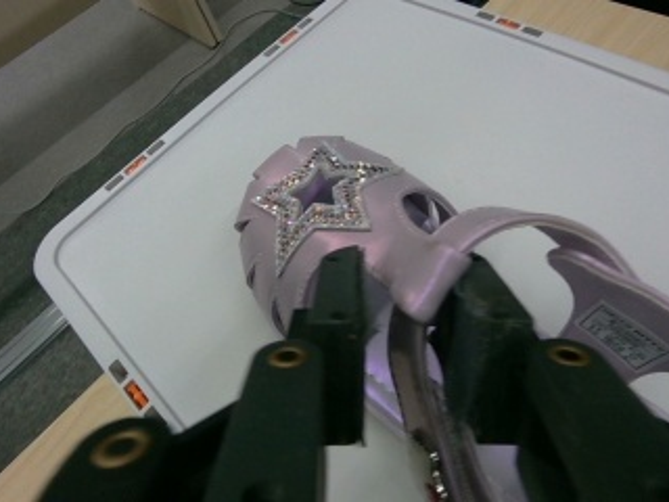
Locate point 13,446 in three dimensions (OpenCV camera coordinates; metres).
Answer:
(-0.842, 0.515, 1.243)

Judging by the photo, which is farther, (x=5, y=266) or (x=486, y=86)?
(x=5, y=266)

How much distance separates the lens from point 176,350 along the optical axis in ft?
0.596

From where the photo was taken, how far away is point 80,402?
1.230ft

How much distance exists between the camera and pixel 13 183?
1862 mm

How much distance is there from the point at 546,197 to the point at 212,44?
216.1 cm

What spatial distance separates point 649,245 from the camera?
15.4 cm

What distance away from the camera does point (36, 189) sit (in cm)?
181.4

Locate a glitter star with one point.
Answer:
[325, 206]

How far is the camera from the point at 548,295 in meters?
0.159

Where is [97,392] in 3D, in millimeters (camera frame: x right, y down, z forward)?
(-189, 113, 375)

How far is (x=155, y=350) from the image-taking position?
0.604 ft

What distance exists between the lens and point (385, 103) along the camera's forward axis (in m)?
0.220

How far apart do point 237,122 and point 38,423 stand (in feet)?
4.467

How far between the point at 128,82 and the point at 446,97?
84.83 inches

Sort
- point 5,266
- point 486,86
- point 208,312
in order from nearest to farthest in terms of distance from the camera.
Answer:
point 208,312 < point 486,86 < point 5,266

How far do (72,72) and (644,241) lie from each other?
254.0cm

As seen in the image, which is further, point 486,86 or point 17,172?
point 17,172
